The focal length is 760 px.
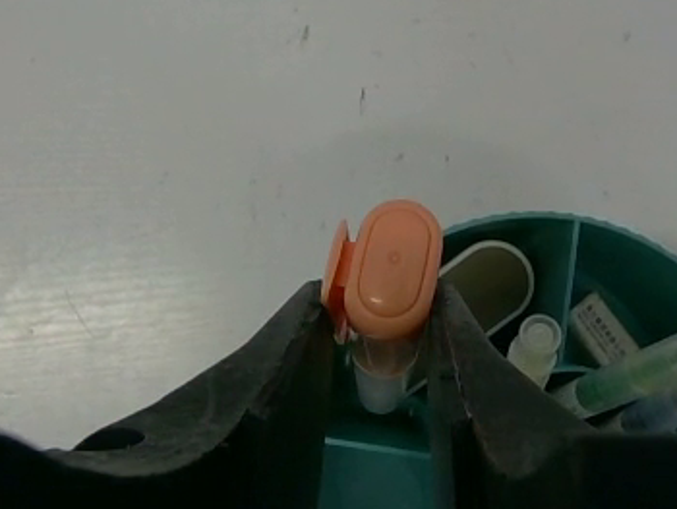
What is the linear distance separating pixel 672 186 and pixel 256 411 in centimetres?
27.7

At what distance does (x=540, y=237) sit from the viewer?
0.226 m

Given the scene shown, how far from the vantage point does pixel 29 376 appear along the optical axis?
30.3cm

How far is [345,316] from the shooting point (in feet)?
0.422

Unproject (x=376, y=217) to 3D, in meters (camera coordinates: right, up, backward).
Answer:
(0.006, 0.006, -0.125)

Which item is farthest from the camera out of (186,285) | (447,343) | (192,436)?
(186,285)

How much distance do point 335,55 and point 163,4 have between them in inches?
2.92

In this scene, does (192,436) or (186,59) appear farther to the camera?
(186,59)

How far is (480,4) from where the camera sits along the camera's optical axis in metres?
0.319

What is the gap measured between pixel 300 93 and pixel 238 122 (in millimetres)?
28

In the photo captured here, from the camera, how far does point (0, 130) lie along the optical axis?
31.1cm

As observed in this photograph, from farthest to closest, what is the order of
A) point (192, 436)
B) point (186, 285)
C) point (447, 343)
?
point (186, 285)
point (447, 343)
point (192, 436)

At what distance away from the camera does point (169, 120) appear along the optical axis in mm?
312

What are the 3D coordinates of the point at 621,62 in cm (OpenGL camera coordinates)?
(12.4, 8.4, -31.8)

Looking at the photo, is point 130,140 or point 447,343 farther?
point 130,140

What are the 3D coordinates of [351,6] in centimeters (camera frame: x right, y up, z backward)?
(0.5, 10.5, -31.8)

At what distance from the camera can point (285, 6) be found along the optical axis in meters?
0.317

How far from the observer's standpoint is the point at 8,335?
304mm

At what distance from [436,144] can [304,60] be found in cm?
6.5

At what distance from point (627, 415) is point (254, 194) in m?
0.177

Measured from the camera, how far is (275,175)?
0.311m

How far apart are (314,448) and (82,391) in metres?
0.196

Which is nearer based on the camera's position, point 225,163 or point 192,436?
point 192,436
